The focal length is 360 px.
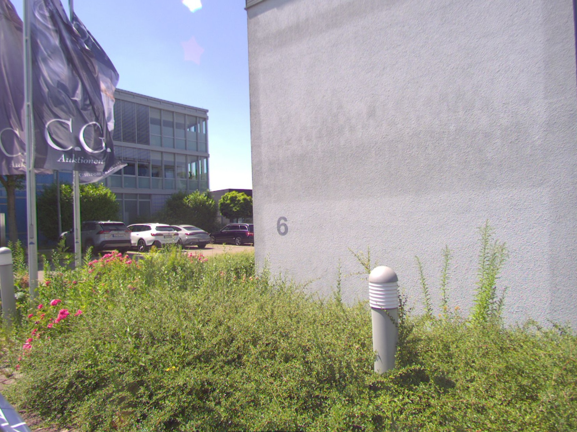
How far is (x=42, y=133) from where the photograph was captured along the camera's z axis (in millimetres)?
5341

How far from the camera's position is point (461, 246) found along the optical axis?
5738 millimetres

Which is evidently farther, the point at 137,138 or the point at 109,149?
the point at 137,138

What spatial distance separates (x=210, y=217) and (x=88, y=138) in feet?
78.4

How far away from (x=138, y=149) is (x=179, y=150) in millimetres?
4036

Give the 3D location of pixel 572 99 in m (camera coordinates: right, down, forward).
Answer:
(3.78, -1.51, 4.95)

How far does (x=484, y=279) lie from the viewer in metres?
5.55

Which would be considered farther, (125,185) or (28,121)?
(125,185)

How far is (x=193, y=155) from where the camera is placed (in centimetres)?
3279

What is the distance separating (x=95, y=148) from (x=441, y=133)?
18.2ft

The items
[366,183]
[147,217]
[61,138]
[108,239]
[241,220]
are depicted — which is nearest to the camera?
[61,138]

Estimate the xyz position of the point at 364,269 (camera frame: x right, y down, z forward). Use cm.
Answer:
(138, 96, 661)

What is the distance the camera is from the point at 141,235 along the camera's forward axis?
18710 millimetres

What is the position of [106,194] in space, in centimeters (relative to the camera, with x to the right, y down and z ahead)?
(-1181, -135, 2281)

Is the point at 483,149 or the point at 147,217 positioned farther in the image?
the point at 147,217

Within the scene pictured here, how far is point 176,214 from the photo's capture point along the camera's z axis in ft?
91.3

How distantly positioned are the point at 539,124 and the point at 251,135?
5.24 m

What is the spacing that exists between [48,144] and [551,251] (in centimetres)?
746

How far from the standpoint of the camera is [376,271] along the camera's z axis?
21.4 ft

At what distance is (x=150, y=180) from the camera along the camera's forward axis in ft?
97.3

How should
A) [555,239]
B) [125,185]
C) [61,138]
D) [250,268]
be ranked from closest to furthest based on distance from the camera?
[555,239], [61,138], [250,268], [125,185]

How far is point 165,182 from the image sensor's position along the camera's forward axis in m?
31.0

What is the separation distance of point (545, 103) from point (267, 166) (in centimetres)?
488
